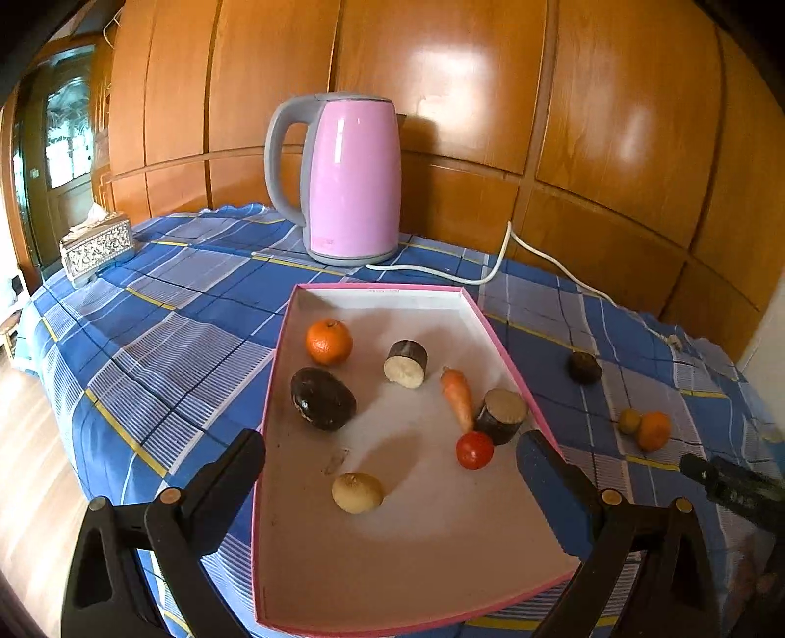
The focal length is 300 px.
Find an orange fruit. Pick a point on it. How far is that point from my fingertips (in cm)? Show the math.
Where the fingertips would meet: pixel (389, 420), depth ~ 13.1 cm
Orange fruit: pixel (328, 339), depth ~ 23.8 cm
Forward = object depth - fingertip depth = 23.8 - 13.1 = 10.7 cm
Right of the fingertips ~ -4.9 cm
Down from the fingertips ~ -3.6 cm
Distance = sqrt(forward**2 + right**2 + down**2) = sqrt(10.7**2 + (-4.9)**2 + (-3.6)**2) = 12.3 cm
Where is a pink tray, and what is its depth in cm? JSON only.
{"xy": [456, 544], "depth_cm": 14.7}
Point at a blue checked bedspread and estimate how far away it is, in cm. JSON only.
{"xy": [151, 362], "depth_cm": 23.3}
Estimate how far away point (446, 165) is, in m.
0.466
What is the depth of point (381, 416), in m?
0.220
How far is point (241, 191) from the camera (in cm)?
62.3
